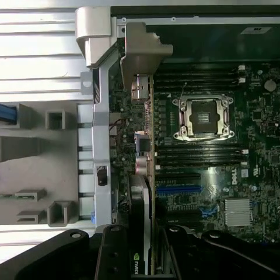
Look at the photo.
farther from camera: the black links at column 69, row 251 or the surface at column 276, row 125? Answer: The surface at column 276, row 125, it's more distant.
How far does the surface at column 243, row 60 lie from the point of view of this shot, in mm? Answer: I'd say 383 mm.
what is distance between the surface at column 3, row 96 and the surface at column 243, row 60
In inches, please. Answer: Roughly 16.1 in in a straight line.
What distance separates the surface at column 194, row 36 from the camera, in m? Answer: The surface at column 194, row 36 sits about 0.273 m away.
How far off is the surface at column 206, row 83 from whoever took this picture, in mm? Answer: Depth: 385 mm.
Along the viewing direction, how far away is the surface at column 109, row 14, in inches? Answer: Close to 8.9 in.
